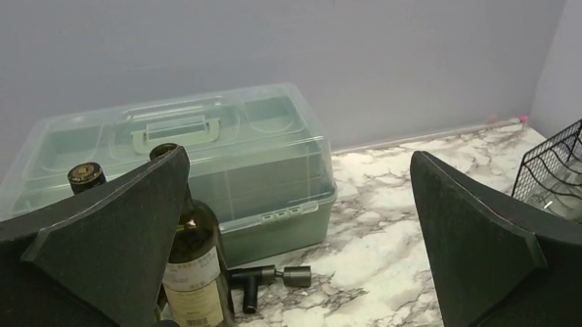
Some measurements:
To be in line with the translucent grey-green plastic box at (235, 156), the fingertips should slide 3.8 inches left.
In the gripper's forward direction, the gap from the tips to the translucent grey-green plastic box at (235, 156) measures 7.6 inches.
